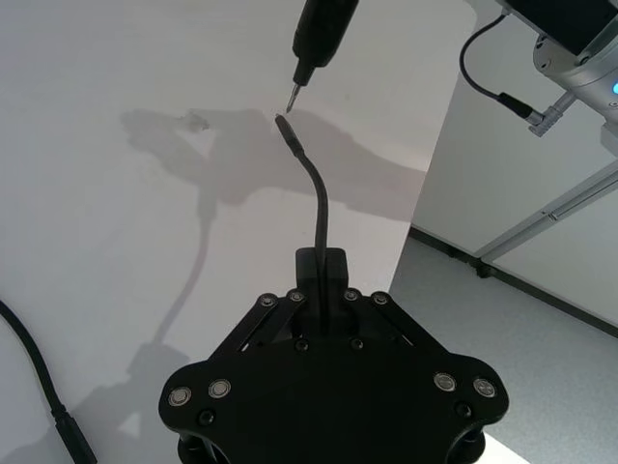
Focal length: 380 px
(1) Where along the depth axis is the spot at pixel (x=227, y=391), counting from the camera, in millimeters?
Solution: That's 104 millimeters.
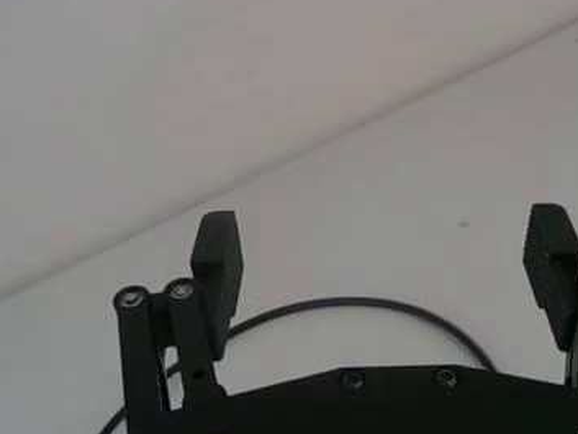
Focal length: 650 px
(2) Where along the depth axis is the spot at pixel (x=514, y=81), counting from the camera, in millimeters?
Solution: That's 576 millimeters.
